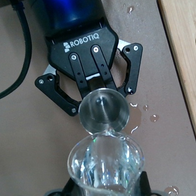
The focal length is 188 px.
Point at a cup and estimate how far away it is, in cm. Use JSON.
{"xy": [104, 111], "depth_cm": 17.0}
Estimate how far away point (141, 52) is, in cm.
18.7
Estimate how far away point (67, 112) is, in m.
0.20
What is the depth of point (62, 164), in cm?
31.3
